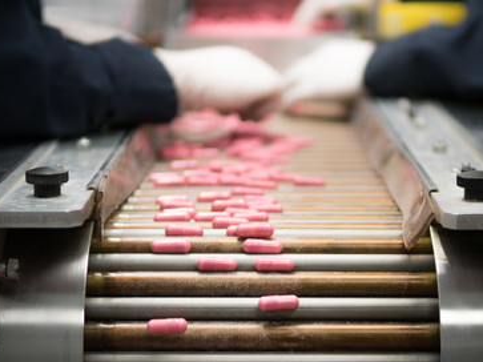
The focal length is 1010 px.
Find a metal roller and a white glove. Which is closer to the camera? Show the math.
Metal roller: pixel (256, 314), depth ≈ 60.2 cm
White glove: pixel (222, 80), depth ≈ 89.6 cm
Compare the depths: 60.2 < 89.6
Closer to the camera: metal roller
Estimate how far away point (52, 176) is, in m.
0.582
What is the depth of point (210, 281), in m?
0.607
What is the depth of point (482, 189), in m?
0.581
